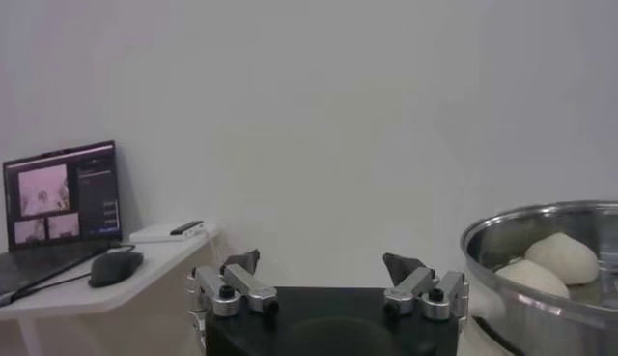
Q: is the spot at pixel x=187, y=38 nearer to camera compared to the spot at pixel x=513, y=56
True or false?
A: False.
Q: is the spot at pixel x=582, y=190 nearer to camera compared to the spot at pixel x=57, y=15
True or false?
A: True.
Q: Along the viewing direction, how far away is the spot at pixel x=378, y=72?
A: Maybe 26.5 inches.
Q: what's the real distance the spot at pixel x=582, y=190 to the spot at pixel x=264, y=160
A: About 25.6 inches apart.
